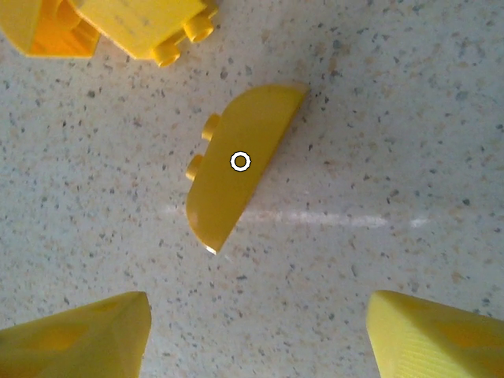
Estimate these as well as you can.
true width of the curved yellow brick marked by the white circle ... 0.020 metres
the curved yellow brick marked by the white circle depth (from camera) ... 0.098 metres
